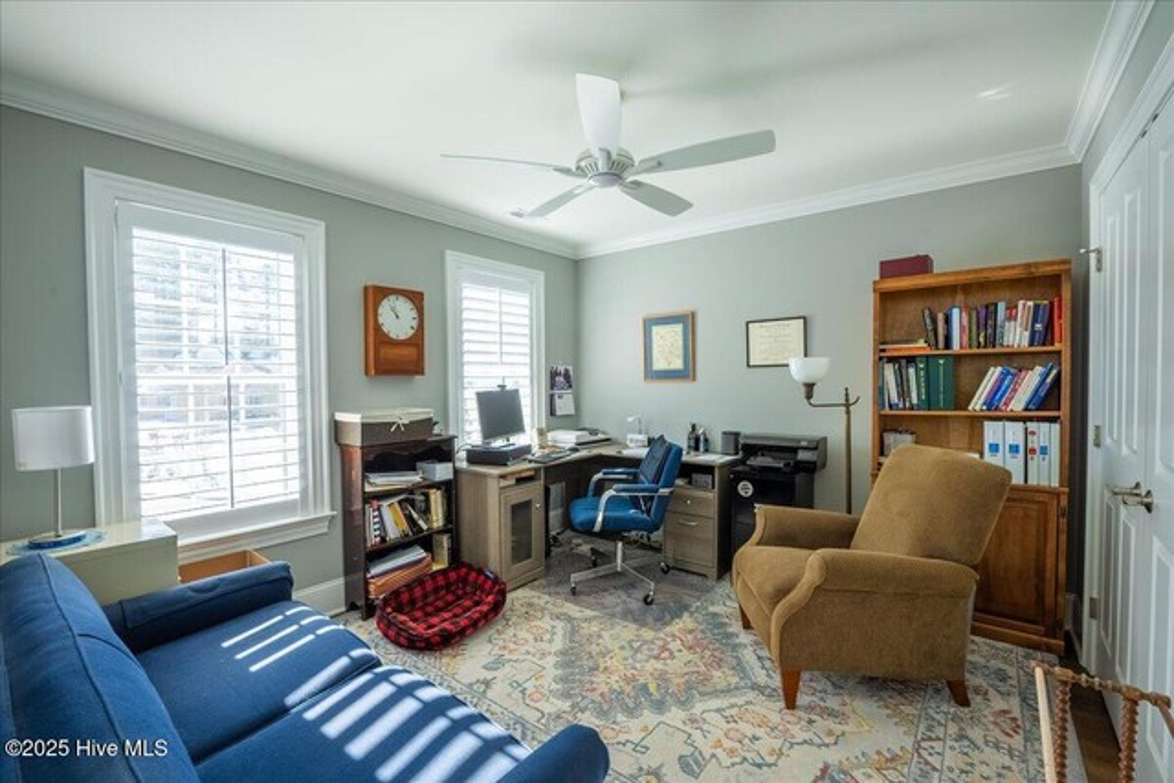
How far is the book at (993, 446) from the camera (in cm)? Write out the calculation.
Opposite edges: (993, 420), (993, 463)
Real size ≈ 22.4 cm
Size in the image = 463 - 420 = 43 px
Focal length ≈ 520 px
Depth = focal length * real size / size in the image = 520 * 22.4 / 43 = 270.9 cm
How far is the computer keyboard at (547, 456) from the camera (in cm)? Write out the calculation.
Opposite edges: (527, 459), (572, 453)
Real size ≈ 33.0 cm
Size in the image = sqrt((572 - 527)^2 + (459 - 453)^2) = 45 px
Depth = focal length * real size / size in the image = 520 * 33.0 / 45 = 381.3 cm
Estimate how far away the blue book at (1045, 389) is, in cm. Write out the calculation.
Opposite edges: (1057, 365), (1029, 410)
Real size ≈ 26.7 cm
Size in the image = sqrt((1057 - 1029)^2 + (410 - 365)^2) = 53 px
Depth = focal length * real size / size in the image = 520 * 26.7 / 53 = 262.0 cm
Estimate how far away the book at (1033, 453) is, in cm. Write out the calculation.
Opposite edges: (1032, 422), (1032, 484)
Real size ≈ 31.8 cm
Size in the image = 484 - 422 = 62 px
Depth = focal length * real size / size in the image = 520 * 31.8 / 62 = 266.7 cm
